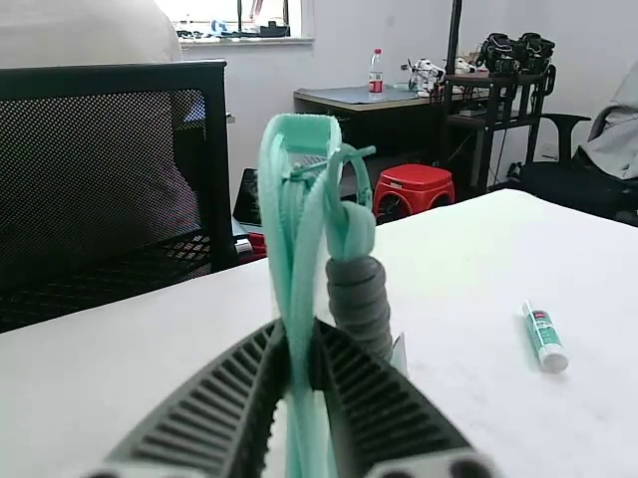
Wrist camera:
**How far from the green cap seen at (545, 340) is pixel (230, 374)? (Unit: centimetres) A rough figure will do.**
31 cm

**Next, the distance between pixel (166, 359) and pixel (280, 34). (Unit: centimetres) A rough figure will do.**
259 cm

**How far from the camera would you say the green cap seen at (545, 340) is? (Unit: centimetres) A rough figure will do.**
34 cm

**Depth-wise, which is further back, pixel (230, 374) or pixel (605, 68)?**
pixel (605, 68)

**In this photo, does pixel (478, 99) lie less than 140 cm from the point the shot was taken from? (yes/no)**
no

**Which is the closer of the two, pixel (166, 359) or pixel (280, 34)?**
pixel (166, 359)

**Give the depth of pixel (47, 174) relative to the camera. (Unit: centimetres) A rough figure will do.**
60 cm

